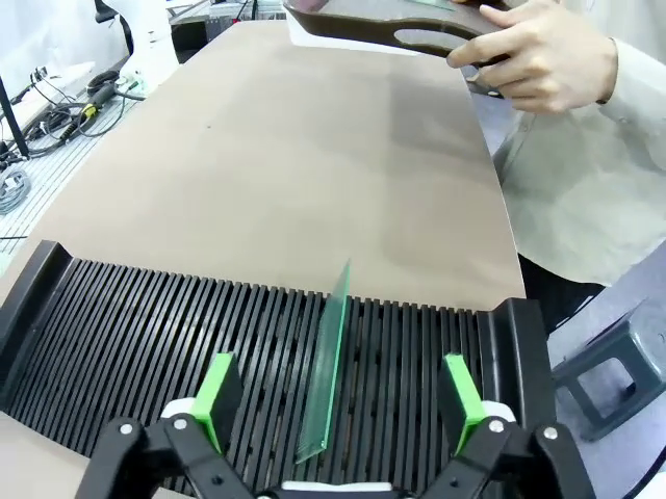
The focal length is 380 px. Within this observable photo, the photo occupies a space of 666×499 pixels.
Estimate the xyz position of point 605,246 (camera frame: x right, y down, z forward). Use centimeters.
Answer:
(35.9, -1.6, 39.9)

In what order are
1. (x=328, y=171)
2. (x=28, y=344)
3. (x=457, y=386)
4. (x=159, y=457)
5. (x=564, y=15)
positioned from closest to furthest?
(x=159, y=457)
(x=457, y=386)
(x=564, y=15)
(x=28, y=344)
(x=328, y=171)

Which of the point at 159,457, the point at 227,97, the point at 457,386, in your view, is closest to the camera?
the point at 159,457

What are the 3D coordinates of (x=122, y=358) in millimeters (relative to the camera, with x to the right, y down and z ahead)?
(-170, 80, 259)

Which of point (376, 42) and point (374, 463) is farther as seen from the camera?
point (376, 42)

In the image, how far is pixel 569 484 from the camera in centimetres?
6.3

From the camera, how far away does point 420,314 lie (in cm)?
29.9

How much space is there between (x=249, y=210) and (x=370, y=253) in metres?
0.14

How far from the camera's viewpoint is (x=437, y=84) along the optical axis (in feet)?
2.05

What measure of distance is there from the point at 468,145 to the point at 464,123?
0.216 ft

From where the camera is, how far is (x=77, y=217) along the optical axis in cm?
39.3

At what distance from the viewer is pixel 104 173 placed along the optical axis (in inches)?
17.68

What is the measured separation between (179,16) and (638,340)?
2647mm

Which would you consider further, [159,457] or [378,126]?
[378,126]

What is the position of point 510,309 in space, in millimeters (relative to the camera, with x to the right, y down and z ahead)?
(141, 40, 271)

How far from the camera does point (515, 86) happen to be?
25.2cm

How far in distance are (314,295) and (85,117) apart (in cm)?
91.9

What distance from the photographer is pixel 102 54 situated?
252.0 cm

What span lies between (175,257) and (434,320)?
0.26 m

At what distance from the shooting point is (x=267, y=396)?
0.25 meters

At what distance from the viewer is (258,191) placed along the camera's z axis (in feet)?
1.37

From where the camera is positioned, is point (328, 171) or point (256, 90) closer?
point (328, 171)

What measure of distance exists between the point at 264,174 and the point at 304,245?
128mm
